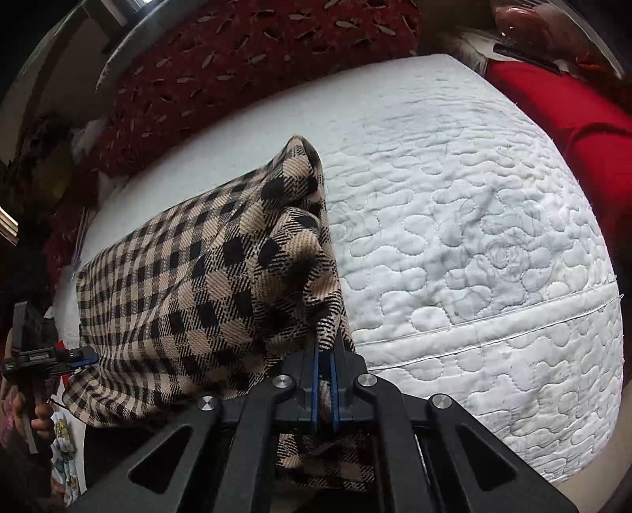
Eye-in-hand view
<question>Does the spot at (159, 137) or the spot at (245, 163) sit farther from the camera? Answer in a sentence.</question>
<answer>Checking the spot at (159, 137) against the spot at (245, 163), the farther from the camera turns out to be the spot at (159, 137).</answer>
<question>From the camera, how far is the spot at (142, 158), in centimeters? Answer in a sentence.</question>
<answer>The camera depth at the spot at (142, 158) is 55 centimetres.</answer>
<question>Estimate the camera's range to the spot at (373, 196). Report lengths in centimeters. Answer in a sentence.</question>
<answer>Judging by eye, the spot at (373, 196) is 19 centimetres from the camera.</answer>
<question>does the camera sit more than 50 centimetres from the spot at (151, 259)
(yes/no)</question>
<answer>no</answer>
<question>Need depth of the spot at (429, 210) from the camera. Report lengths in centimeters. Answer in a sentence.</question>
<answer>Seen from the camera, the spot at (429, 210) lies at a depth of 16 centimetres.</answer>
